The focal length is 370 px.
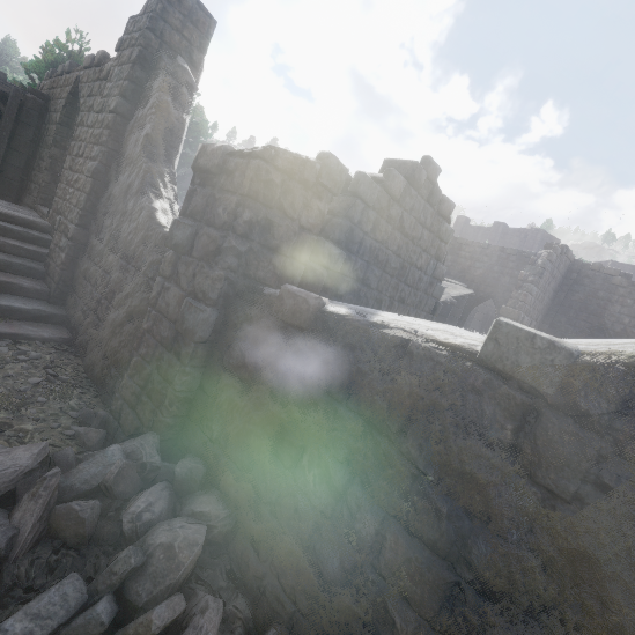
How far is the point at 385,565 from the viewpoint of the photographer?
2920 mm

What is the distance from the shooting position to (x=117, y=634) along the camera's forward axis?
288 cm

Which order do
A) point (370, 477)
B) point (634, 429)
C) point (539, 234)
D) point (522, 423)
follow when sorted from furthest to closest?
point (539, 234)
point (370, 477)
point (522, 423)
point (634, 429)

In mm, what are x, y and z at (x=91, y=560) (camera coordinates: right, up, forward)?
(-2029, -2177, 3340)

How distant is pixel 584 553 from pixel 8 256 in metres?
10.9

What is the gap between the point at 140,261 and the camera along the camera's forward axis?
6.22 metres

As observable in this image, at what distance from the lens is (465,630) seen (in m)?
2.48

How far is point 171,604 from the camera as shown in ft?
9.75

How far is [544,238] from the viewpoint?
131 ft

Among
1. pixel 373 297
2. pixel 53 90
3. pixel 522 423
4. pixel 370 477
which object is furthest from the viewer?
pixel 53 90

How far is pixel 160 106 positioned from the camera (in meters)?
7.01

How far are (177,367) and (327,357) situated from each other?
2.04m

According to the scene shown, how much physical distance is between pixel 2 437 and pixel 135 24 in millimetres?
8399

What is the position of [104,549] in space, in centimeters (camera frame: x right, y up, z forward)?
(-198, -216, 346)

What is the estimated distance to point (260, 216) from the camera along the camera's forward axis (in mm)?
4276

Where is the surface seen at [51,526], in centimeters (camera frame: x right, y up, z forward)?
(-241, -189, 334)

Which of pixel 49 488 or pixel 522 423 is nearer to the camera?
pixel 522 423

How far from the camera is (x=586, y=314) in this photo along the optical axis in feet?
61.1

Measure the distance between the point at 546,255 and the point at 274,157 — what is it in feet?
53.4

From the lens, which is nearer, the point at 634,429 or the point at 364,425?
the point at 634,429

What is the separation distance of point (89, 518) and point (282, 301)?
2707 mm

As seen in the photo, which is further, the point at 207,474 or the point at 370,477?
the point at 207,474

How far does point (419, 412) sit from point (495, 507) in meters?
0.76
